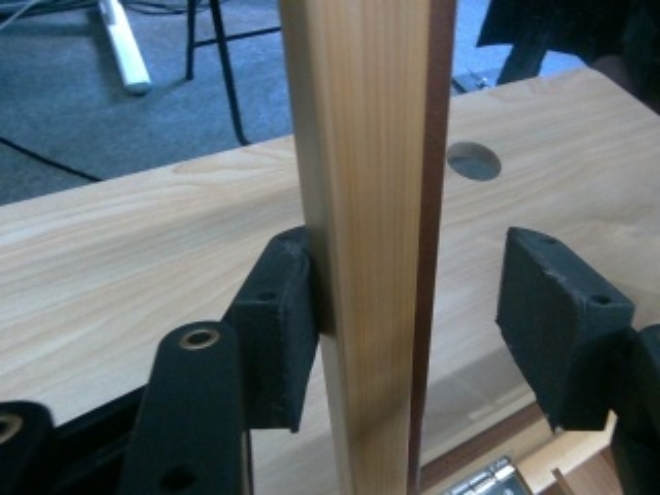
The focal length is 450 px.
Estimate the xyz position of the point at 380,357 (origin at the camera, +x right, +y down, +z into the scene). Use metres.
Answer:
(0.010, 0.022, 0.088)

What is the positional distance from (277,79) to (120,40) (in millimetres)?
491

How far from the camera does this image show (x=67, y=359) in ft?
0.847

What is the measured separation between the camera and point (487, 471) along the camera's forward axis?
0.165 meters

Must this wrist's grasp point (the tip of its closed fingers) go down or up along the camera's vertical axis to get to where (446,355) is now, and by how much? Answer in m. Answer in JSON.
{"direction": "down", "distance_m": 0.059}

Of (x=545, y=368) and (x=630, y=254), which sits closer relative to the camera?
(x=545, y=368)

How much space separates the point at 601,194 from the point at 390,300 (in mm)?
371

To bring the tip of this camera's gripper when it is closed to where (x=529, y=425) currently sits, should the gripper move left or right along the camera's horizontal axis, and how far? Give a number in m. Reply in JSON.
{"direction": "right", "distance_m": 0.061}

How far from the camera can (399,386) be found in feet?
0.308

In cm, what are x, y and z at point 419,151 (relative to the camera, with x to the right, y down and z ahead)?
(1.4, -1.5, 6.7)

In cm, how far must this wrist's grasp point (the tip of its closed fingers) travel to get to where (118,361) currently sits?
20.8

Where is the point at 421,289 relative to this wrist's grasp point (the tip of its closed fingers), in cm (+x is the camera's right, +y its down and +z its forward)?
(-0.3, 0.0, -3.0)

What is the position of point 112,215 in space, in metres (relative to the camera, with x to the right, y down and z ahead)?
(-0.147, -0.022, 0.320)

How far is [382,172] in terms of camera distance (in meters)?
0.068

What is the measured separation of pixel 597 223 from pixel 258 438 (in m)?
0.304

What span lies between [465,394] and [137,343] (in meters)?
0.192

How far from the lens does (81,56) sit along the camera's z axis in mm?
1451

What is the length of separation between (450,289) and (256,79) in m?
1.311

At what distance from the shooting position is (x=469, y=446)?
6.75 inches

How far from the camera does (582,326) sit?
0.230 feet

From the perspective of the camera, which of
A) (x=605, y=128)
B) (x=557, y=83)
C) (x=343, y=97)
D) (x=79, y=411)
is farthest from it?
(x=557, y=83)

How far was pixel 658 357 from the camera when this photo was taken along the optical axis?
2.35 inches

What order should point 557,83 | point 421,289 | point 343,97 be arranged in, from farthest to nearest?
1. point 557,83
2. point 421,289
3. point 343,97

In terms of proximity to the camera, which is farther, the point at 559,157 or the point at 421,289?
the point at 559,157

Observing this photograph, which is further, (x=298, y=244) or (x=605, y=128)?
(x=605, y=128)

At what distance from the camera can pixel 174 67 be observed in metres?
1.454

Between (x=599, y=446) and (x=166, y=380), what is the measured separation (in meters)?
0.182
